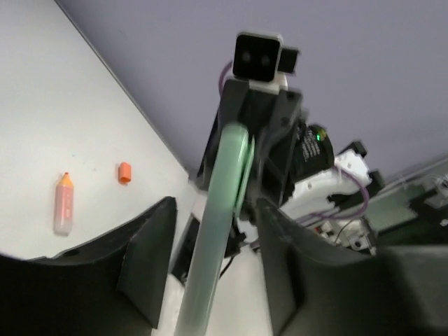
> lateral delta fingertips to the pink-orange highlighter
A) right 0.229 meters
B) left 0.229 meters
B
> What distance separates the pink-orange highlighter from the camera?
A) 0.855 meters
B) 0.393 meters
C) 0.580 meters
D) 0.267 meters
B
